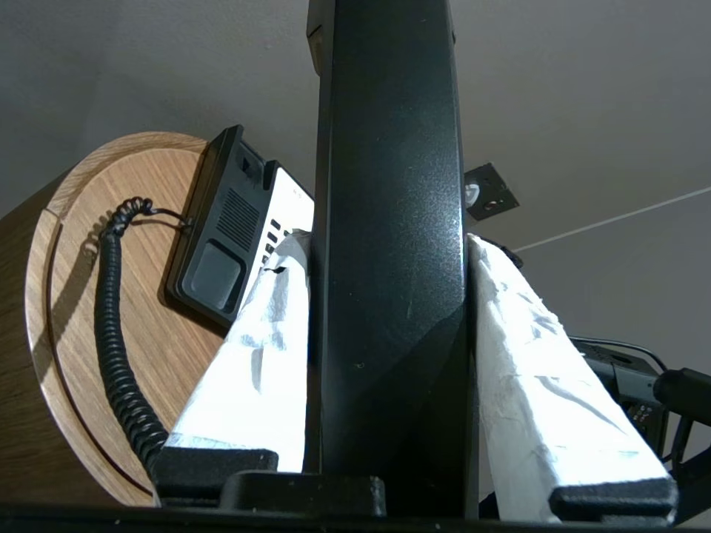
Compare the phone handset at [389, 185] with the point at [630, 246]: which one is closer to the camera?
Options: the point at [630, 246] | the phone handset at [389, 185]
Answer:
the phone handset at [389, 185]
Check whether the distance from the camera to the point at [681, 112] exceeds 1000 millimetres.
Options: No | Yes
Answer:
No
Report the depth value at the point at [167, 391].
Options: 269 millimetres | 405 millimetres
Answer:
405 millimetres
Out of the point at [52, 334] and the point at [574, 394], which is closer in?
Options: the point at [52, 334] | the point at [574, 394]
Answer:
the point at [574, 394]
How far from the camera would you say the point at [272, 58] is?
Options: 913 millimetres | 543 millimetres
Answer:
543 millimetres
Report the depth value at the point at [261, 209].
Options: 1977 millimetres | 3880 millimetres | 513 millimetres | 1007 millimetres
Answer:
513 millimetres
